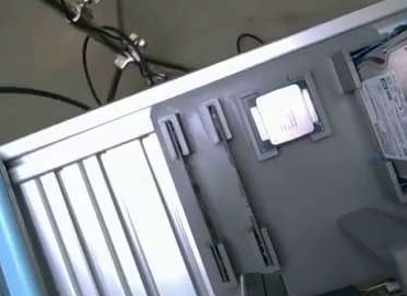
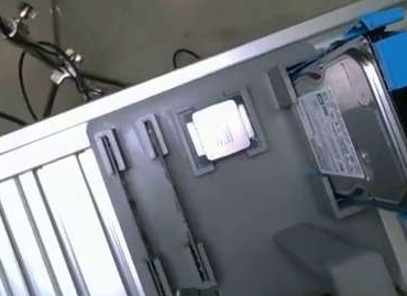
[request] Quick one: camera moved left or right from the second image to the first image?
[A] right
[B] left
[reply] B
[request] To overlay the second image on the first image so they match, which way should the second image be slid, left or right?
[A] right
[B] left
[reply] A
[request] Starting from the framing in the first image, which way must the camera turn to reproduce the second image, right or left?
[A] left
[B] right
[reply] B
